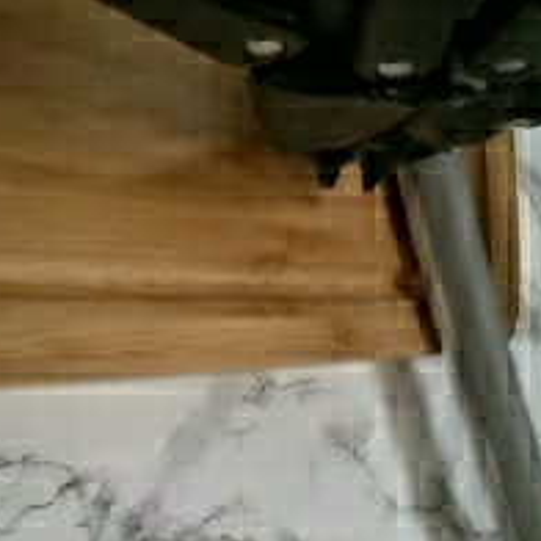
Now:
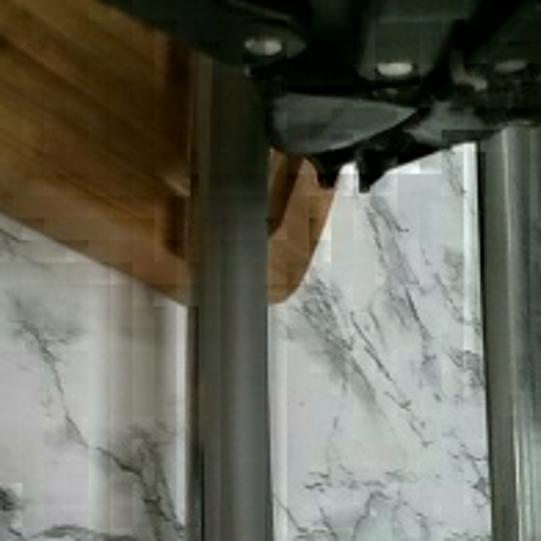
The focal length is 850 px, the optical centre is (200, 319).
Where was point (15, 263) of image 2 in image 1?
[316, 400]
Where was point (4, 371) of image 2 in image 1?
[340, 488]
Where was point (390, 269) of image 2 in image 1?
out of view
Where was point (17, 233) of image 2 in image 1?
[309, 375]
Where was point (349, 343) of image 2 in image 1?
[538, 309]
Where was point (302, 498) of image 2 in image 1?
out of view
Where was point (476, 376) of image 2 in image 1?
out of view
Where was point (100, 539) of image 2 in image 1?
out of view
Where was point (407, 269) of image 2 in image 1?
out of view
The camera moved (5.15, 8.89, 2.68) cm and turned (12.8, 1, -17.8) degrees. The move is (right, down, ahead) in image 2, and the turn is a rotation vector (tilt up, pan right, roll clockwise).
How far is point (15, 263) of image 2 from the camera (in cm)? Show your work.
Match in image 1: (316, 400)
Lens distortion: small
Corrected for the turn = (316, 400) rotated by (-12.8, -1, 17.8) degrees = (245, 627)
Disparity in y = 627 - 263 = 364 px
Pixels from centre = 627 - 319 = 308 px
Depth = (focal length * move down - pixels from centre * move ahead) / disparity = (850 * 8.89 - 308 * 2.68) / 364 = (7556.5 - 825.44) / 364 = 6731.06 / 364 = 18.5 cm
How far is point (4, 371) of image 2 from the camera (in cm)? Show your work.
Match in image 1: (340, 488)
Lens distortion: small
Corrected for the turn = (340, 488) rotated by (-12.8, -1, 17.8) degrees = (242, 731)
Disparity in y = 731 - 371 = 360 px
Pixels from centre = 731 - 319 = 412 px
Depth = (focal length * move down - pixels from centre * move ahead) / disparity = (850 * 8.89 - 412 * 2.68) / 360 = (7556.5 - 1104.16) / 360 = 6452.34 / 360 = 17.9 cm
